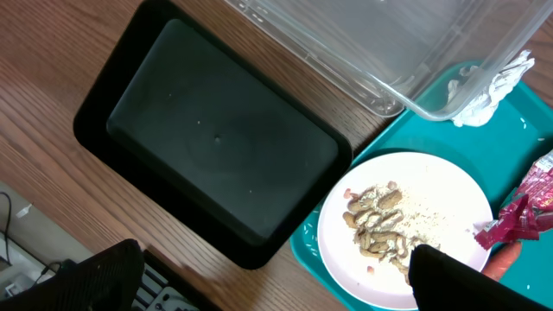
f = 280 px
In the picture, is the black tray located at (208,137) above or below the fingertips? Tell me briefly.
In the picture, the black tray located at (208,137) is above the fingertips.
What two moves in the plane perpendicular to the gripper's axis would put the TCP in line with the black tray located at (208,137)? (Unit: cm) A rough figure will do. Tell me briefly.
Shift 8 cm left and 6 cm down.
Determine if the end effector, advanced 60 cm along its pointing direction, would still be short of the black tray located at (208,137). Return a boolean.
False
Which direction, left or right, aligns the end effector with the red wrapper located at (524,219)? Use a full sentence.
Compared with the jaws, the red wrapper located at (524,219) is off to the right.
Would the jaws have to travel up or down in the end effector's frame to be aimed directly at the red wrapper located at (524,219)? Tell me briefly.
Move the gripper down.
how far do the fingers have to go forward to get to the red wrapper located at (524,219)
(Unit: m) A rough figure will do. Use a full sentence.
Projected onto the approach axis, the distance from the fingertips to the red wrapper located at (524,219) comes to 0.16 m.
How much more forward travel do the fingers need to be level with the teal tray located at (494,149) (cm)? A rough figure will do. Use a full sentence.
Only counting the approach direction, the teal tray located at (494,149) is forward of the fingertip plane by 21 cm.
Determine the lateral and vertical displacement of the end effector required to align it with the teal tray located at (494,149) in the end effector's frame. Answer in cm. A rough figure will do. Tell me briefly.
Move 24 cm right and 5 cm down.
